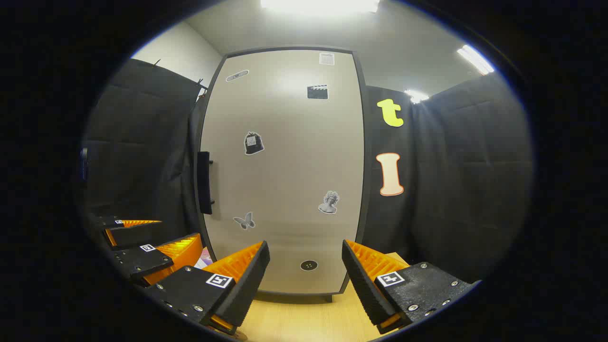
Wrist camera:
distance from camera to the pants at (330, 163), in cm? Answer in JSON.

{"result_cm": null}

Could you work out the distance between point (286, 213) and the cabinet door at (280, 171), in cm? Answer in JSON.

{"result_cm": 9.3}

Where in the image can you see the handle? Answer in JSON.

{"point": [204, 183]}

